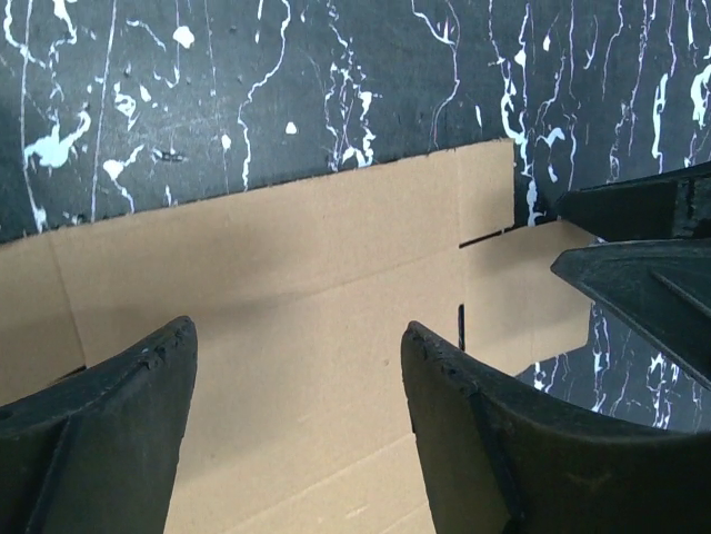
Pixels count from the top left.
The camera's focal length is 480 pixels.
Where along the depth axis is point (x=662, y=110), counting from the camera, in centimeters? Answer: It's about 33.5 centimeters away.
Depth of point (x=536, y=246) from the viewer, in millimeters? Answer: Maybe 284 millimeters.
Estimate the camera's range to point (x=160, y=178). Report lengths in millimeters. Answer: Maybe 157 millimeters.
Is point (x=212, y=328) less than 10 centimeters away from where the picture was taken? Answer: no
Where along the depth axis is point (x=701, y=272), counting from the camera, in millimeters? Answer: Maybe 204 millimeters.
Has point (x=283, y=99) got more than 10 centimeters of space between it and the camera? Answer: yes
